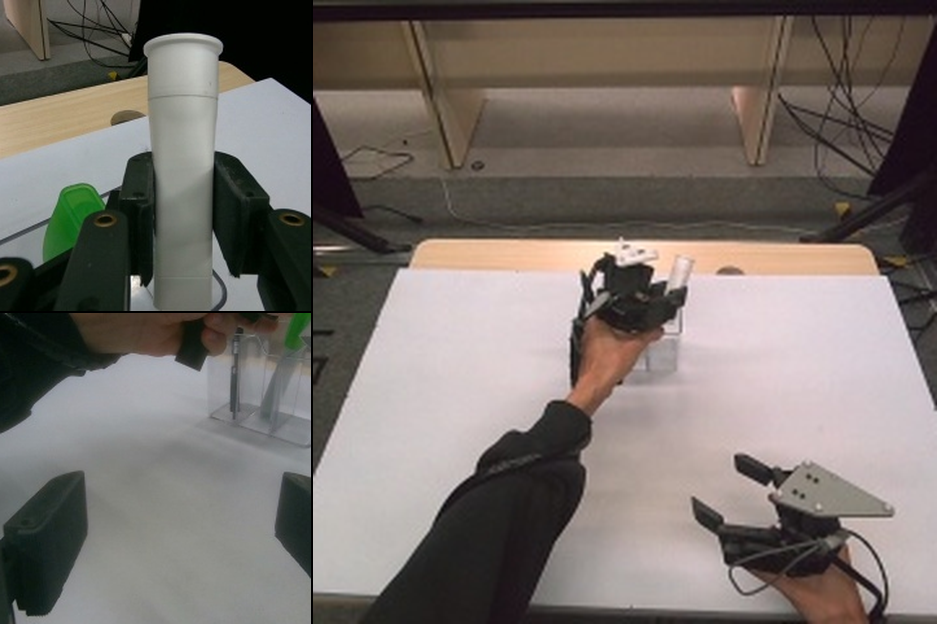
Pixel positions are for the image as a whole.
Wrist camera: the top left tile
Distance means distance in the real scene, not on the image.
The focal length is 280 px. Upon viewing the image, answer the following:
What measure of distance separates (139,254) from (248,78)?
1.468 ft

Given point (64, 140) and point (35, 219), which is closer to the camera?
point (35, 219)

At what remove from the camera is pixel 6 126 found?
0.30m

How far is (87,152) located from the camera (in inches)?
10.63

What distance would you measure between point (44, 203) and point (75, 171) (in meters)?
0.04

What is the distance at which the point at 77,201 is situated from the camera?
93 millimetres

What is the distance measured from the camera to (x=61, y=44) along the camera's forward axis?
5.622 feet

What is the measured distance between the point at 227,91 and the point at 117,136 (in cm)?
18.4

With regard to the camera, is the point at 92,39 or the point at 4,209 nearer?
the point at 4,209

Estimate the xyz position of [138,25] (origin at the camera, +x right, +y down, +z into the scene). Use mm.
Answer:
(-80, -597, 1287)

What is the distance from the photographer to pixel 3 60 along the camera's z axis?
1502 mm

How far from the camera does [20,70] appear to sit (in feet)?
4.80

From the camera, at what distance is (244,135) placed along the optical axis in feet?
1.08

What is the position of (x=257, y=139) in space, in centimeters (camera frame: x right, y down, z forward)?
(11.9, -1.9, 32.9)

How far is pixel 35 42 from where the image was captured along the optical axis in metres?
1.52

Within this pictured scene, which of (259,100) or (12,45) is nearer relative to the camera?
(259,100)

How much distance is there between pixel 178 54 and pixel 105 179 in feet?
0.59
